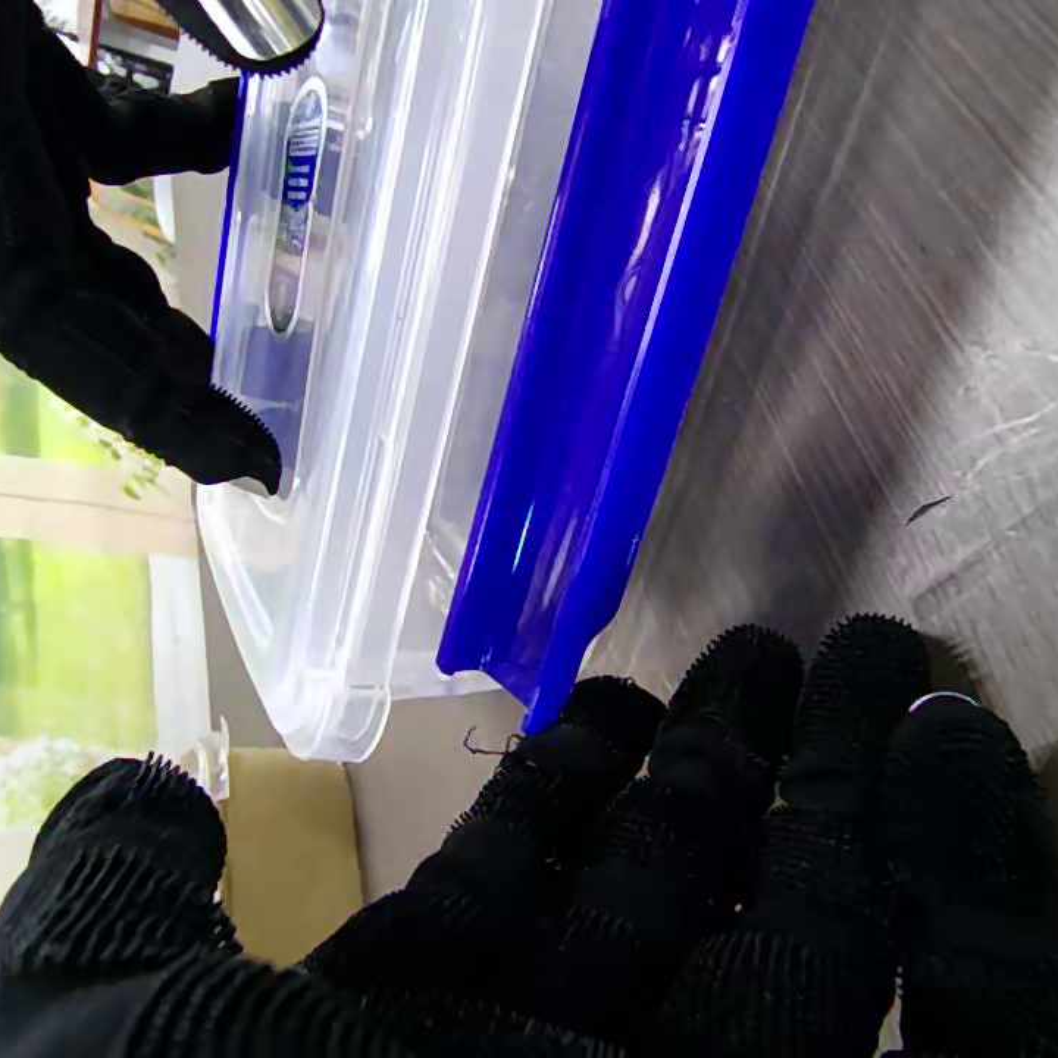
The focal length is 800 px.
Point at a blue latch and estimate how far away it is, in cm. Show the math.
Pixel: (609, 338)
Opposite edges: (526, 321), (699, 373)
Apparent size = sqrt((699 - 526)^2 + (373 - 321)^2) = 181 px
Actual size: about 2.8 cm
Depth = focal length * actual size / apparent size = 800 * 2.8 / 181 = 12.4 cm
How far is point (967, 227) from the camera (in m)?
0.116
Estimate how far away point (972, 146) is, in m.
0.116
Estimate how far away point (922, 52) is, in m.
0.123
